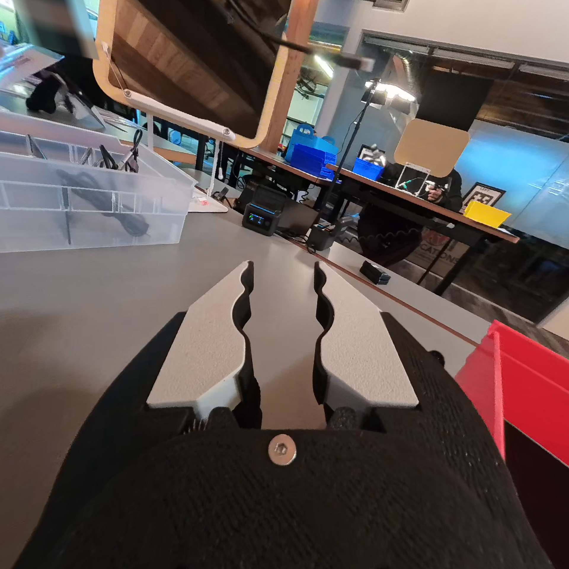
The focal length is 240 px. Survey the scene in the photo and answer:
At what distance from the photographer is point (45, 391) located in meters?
0.159

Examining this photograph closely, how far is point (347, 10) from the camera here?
311.7 cm

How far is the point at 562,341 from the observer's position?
289.1 centimetres

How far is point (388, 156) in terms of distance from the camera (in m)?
3.392

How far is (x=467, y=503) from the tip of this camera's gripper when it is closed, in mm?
127

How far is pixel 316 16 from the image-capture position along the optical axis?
327.6 centimetres

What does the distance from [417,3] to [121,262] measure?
4.428m

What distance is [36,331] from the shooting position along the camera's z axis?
19.1 cm

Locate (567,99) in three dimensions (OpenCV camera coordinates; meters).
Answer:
(2.940, -1.926, 2.484)

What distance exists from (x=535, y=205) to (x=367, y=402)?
4116 millimetres

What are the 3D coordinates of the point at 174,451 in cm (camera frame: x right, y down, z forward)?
(-2.3, 3.5, 5.0)

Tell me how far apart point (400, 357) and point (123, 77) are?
0.662 meters

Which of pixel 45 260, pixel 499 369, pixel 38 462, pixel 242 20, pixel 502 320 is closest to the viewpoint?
pixel 38 462

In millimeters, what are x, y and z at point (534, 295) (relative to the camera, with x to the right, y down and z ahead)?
(3186, 146, 3046)

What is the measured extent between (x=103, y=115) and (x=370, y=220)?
1748 millimetres

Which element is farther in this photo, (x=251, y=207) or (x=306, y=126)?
(x=306, y=126)

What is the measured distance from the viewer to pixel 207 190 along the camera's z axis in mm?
597

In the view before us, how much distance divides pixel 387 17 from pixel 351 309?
14.853 feet

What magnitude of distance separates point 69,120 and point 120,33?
14.51 inches

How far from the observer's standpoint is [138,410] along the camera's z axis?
0.201ft

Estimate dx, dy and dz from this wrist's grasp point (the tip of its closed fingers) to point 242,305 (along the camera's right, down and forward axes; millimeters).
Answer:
(-18, 22, -51)

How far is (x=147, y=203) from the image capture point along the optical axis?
0.308m

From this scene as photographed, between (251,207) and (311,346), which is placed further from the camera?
(251,207)

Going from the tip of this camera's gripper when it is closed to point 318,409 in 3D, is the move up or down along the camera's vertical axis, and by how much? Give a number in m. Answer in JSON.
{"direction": "down", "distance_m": 0.127}

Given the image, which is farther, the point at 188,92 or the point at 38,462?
the point at 188,92

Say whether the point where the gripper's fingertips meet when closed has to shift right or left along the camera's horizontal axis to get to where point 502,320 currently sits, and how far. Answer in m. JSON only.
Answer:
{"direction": "right", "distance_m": 2.575}

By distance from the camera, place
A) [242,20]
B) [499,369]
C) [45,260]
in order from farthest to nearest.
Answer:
[242,20] > [45,260] > [499,369]
